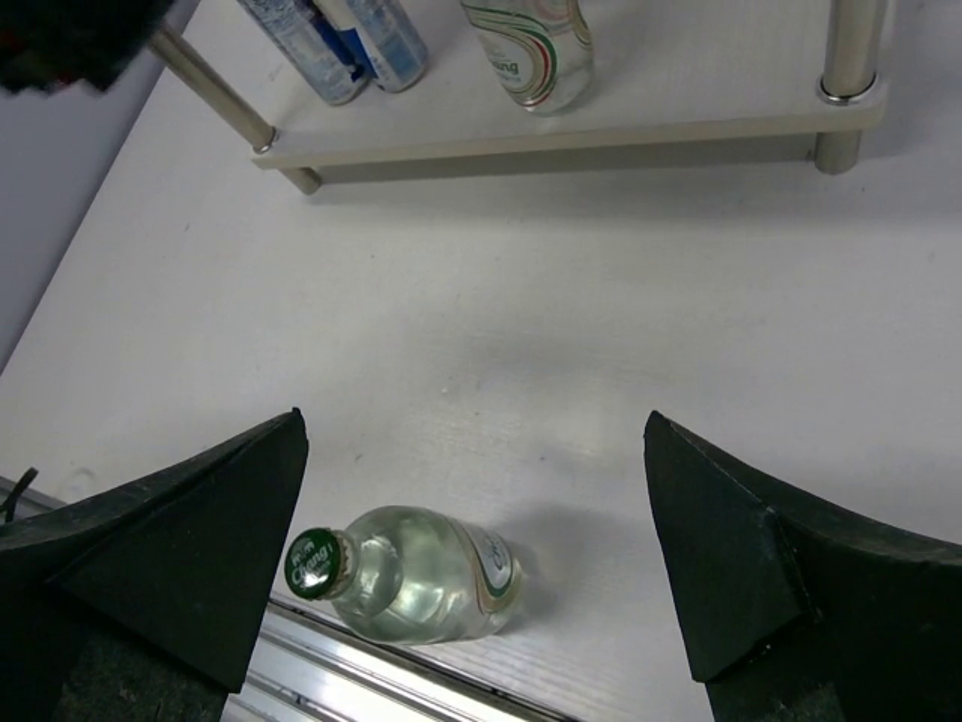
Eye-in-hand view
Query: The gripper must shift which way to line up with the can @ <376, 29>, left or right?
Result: Going by the photo, left.
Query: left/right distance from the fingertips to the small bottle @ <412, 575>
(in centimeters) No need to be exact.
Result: About 3 centimeters to the left.
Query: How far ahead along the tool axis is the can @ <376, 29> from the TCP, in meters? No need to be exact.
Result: It's 0.38 meters.
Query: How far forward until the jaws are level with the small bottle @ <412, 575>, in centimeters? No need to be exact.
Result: 1 centimeter along the approach axis.
